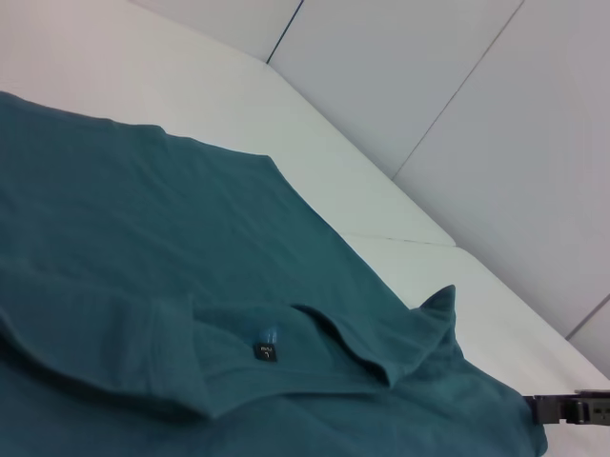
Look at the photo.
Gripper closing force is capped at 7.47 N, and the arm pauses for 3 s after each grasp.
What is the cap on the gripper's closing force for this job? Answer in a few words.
7.47 N
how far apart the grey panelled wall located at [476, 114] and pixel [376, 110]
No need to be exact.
19 centimetres
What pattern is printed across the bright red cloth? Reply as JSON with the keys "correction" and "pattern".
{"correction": "the cloth is dark teal, not bright red", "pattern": "none, it is plain"}
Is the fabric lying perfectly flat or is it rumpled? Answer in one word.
Rumpled
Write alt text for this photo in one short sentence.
A piece of teal fabric lies on a white surface beside a pale panelled wall.
